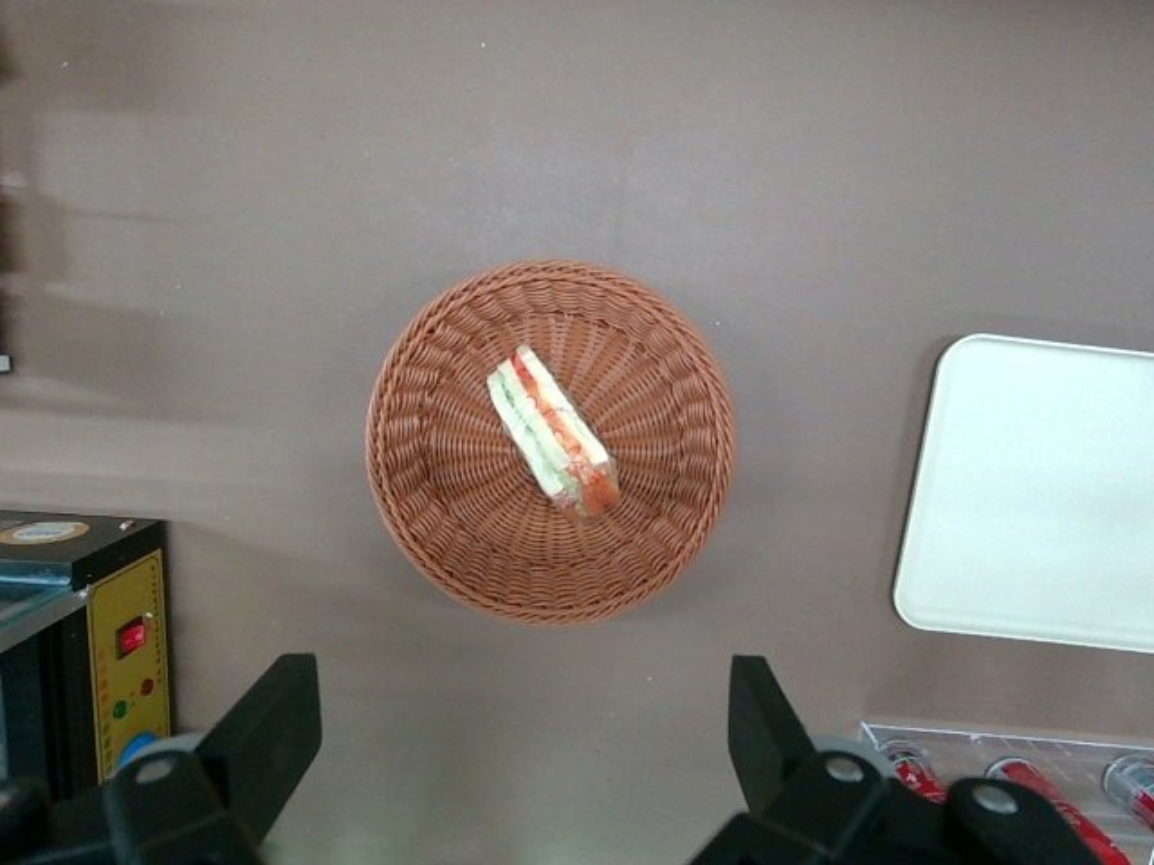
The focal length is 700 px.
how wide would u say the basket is 0.29 m
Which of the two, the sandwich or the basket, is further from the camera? The basket
